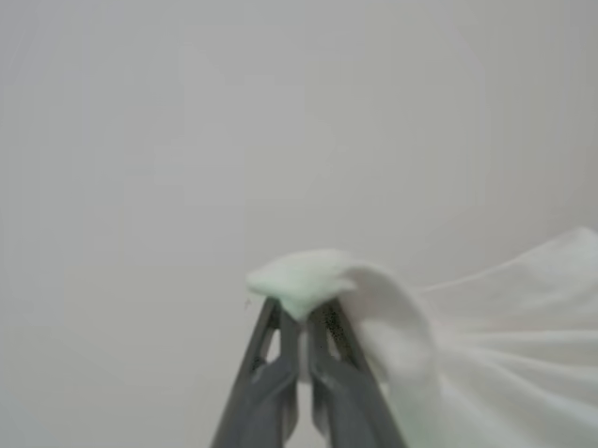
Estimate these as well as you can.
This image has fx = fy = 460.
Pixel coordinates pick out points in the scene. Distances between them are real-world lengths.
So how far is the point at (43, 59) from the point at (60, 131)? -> About 5.2 cm.
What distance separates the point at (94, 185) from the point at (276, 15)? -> About 18.3 cm, straight-line.
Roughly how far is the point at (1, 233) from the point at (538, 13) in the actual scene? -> Just about 43.6 cm.
